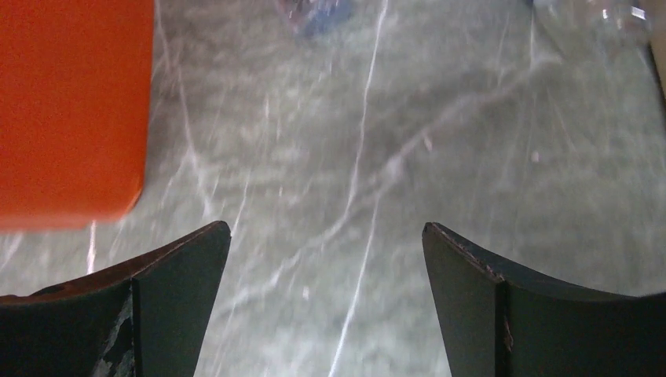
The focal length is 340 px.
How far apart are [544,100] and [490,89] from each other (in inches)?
1.56

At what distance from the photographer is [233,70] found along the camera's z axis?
0.882 feet

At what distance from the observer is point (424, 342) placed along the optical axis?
0.23 meters

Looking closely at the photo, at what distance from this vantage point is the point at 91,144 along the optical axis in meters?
0.21

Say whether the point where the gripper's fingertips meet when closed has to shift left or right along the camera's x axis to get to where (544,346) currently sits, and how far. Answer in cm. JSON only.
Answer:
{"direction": "right", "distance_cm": 4.4}

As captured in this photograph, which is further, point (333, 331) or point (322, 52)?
point (322, 52)

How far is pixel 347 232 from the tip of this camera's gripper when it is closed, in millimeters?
97

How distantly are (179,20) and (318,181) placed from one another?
17.9 cm

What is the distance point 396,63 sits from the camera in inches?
10.28

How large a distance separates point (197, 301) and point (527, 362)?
3.97 inches

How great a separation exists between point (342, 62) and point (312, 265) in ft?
0.51

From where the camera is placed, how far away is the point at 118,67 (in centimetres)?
23.7

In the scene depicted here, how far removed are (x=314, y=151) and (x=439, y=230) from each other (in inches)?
5.70

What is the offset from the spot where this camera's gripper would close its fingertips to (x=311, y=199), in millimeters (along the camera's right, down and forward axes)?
(-15, -10, 101)

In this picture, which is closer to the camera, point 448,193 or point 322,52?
point 448,193

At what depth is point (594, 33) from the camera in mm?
254

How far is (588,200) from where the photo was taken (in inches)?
9.33

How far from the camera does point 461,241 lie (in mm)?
116

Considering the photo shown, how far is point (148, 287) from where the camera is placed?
8.8 centimetres

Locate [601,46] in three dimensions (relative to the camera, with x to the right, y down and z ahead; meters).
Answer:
(0.196, -0.105, 0.252)

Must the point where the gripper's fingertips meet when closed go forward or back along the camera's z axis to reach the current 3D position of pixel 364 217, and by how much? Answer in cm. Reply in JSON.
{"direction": "forward", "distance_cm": 9.6}

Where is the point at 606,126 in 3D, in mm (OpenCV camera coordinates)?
(193, -43, 243)

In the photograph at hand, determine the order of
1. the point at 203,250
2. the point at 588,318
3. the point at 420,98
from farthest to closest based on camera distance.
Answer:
the point at 420,98 > the point at 203,250 > the point at 588,318

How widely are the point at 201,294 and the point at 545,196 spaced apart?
23.0 cm

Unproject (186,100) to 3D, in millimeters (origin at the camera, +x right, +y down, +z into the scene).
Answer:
(-121, -68, 268)

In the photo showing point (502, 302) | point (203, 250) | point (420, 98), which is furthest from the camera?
point (420, 98)

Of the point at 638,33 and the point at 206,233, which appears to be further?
the point at 638,33
